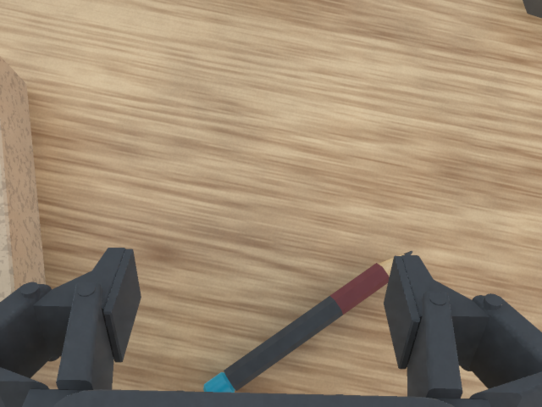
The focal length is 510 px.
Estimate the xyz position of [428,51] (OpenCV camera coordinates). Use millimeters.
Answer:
(68, -65, 221)

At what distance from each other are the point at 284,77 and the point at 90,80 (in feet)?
0.260

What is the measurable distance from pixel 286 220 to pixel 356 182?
0.107 ft

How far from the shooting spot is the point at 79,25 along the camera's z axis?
0.213m

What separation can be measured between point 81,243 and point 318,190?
3.71 inches

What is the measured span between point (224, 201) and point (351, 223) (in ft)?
0.167

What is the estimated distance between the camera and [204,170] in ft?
0.672

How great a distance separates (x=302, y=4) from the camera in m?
0.222

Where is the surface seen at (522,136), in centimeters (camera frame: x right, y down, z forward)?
(10.6, -2.8, 21.6)

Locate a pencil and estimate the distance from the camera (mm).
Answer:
(301, 329), 187 mm

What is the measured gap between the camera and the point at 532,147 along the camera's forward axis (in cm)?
21.6

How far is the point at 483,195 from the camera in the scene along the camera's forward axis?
0.210 metres

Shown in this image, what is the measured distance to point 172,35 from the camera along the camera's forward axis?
0.706 ft

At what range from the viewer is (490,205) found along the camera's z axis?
8.25 inches

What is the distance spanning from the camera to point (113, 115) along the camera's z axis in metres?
0.207
